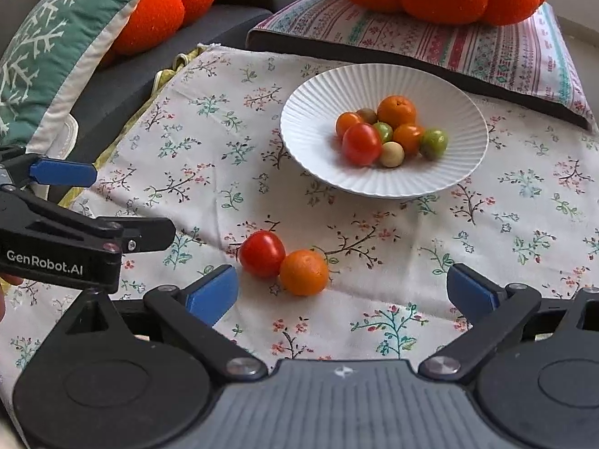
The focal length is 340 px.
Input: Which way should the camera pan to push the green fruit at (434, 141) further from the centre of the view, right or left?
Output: left
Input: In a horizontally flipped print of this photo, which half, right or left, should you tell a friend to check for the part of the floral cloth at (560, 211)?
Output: left
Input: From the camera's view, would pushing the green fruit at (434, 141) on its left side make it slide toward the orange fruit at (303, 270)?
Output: no
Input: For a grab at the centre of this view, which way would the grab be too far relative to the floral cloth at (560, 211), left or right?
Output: left
